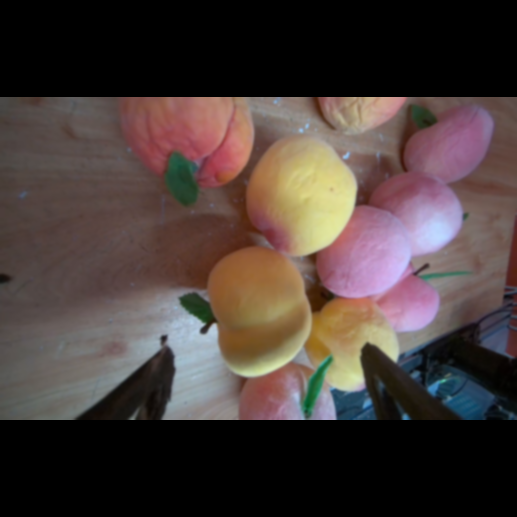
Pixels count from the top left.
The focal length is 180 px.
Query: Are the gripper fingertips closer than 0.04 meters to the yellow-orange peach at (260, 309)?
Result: Yes
